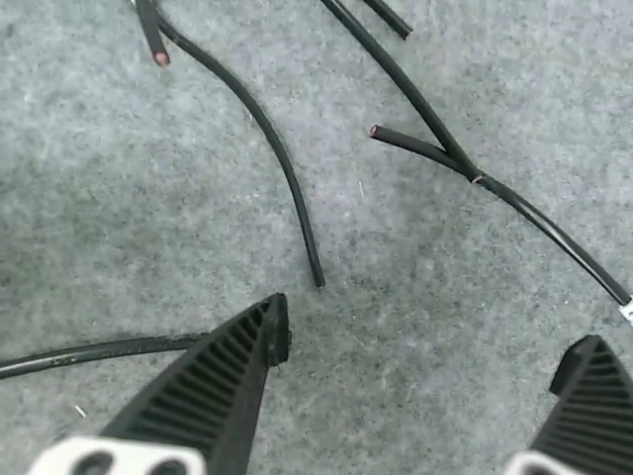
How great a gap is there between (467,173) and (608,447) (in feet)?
0.40

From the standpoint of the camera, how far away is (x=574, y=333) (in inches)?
7.13

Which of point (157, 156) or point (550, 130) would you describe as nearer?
point (157, 156)

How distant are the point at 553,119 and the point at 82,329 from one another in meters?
0.20

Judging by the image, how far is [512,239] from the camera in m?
0.18

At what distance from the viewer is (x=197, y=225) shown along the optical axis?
0.16 metres

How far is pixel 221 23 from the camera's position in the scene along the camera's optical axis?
6.89 inches

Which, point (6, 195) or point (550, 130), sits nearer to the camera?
point (6, 195)

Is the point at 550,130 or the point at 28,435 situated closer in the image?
the point at 28,435

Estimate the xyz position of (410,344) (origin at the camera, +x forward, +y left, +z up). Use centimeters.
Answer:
(16.8, -3.2, -4.0)

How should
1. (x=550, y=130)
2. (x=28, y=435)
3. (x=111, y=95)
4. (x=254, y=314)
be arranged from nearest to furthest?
1. (x=254, y=314)
2. (x=28, y=435)
3. (x=111, y=95)
4. (x=550, y=130)

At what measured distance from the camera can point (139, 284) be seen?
15.5 cm

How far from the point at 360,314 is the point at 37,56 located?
150mm

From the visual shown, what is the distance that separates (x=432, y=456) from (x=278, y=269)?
88 mm

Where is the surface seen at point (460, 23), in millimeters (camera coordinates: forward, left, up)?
(195, -58, 93)

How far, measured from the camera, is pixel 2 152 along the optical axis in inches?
6.04

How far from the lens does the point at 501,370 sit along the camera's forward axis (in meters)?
0.17

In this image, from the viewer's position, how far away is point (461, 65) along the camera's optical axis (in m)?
0.19

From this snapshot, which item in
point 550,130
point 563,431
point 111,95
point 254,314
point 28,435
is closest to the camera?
point 563,431

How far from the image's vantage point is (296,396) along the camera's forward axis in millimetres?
158

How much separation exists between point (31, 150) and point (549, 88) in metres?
0.21

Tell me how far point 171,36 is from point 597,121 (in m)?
0.18

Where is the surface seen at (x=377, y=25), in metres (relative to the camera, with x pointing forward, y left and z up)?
(0.187, -0.021, 0.089)
